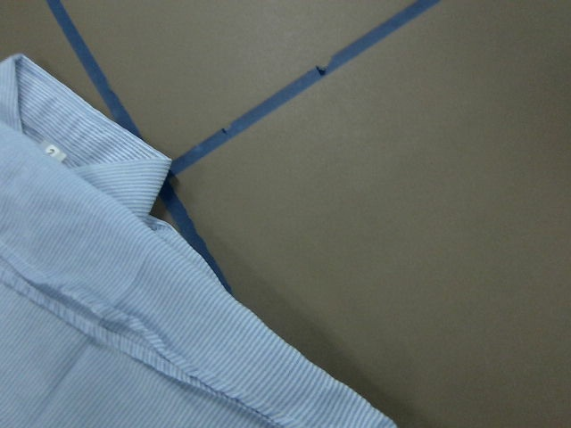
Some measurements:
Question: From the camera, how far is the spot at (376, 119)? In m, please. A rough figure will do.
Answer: 0.25 m.

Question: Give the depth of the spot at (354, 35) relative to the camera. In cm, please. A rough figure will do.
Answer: 27 cm.

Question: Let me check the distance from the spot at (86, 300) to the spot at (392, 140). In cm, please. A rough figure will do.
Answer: 20 cm.

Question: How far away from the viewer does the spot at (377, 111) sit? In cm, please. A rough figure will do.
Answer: 25 cm.

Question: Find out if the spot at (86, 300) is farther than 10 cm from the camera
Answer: Yes.

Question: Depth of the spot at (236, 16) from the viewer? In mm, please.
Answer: 290 mm.

